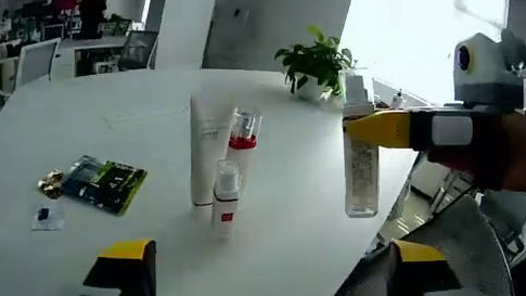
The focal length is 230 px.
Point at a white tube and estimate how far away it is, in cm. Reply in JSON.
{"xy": [210, 115], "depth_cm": 25.1}
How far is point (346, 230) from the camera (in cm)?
36.8
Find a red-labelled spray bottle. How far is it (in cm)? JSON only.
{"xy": [246, 119], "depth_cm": 29.5}
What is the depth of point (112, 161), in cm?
36.6
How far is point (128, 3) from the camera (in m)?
3.957
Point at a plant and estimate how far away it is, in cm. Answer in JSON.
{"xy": [321, 61], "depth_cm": 98.0}
